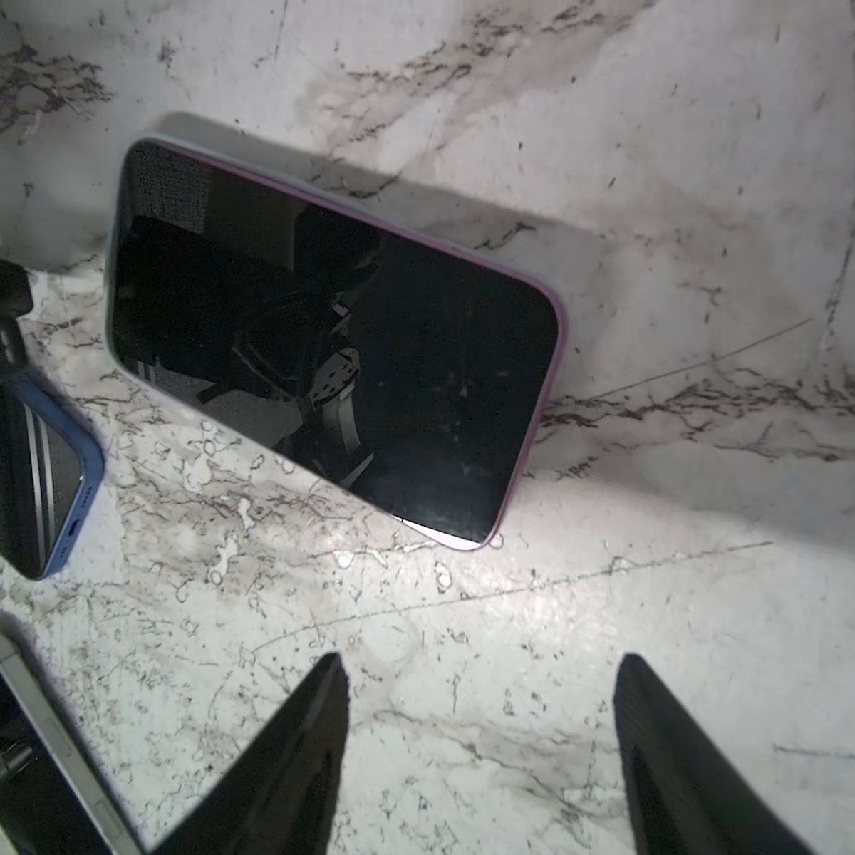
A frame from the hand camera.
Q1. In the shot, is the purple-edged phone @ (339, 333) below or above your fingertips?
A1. Above.

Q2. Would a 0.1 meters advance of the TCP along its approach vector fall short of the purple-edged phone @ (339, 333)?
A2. No.

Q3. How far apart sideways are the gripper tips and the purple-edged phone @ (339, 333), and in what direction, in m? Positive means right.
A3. -0.039

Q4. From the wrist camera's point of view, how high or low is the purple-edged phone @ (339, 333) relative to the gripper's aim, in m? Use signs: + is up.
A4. +0.045

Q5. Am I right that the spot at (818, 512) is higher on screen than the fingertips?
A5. Yes.

